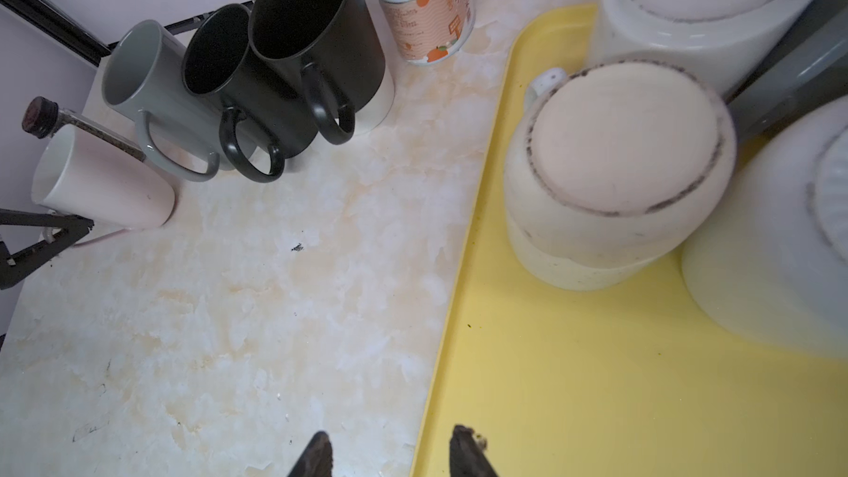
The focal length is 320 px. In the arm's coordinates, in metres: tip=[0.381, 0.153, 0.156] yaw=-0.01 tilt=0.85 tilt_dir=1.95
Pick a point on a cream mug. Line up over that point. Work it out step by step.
Cream mug: pixel (624, 157)
Where the gripper would land: (464, 401)
Gap right in the image ≈ 0.086 m
Gap up in the image ≈ 0.096 m
Image right, in the arm's axes = (cos(yaw), sin(yaw)) = (cos(-0.01), sin(-0.01)) = (1.000, -0.010)
Image up, in the arm's axes = (-sin(yaw), cos(yaw)) = (0.010, 1.000)
Move = gap right × image right + gap up × image up = 0.086 × (1.000, -0.010) + 0.096 × (0.010, 1.000) = (0.087, 0.095) m
Goal = tip + move = (0.381, 0.153) + (0.087, 0.095) = (0.468, 0.248) m
Length of the move = √(0.087² + 0.095²) = 0.129 m
Lined up to begin with (within 0.02 m)? 0.129 ≥ 0.02, so no
